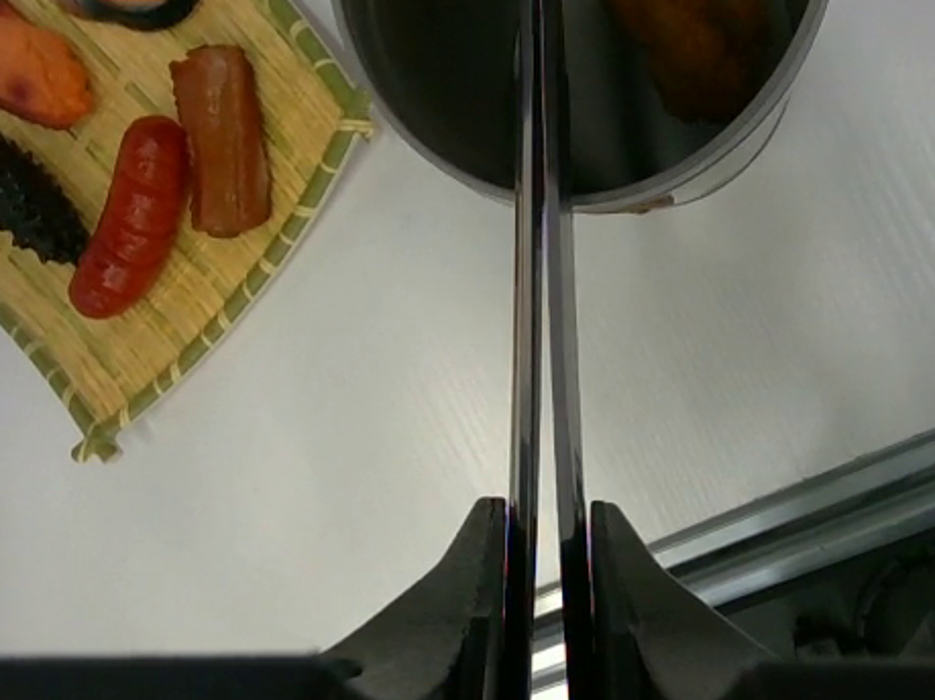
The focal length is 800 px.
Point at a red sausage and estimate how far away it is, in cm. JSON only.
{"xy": [127, 255], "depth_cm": 33.8}
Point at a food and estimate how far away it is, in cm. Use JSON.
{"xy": [216, 98], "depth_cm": 31.4}
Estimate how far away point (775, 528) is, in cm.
33.4
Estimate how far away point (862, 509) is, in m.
0.325
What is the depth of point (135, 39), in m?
0.334
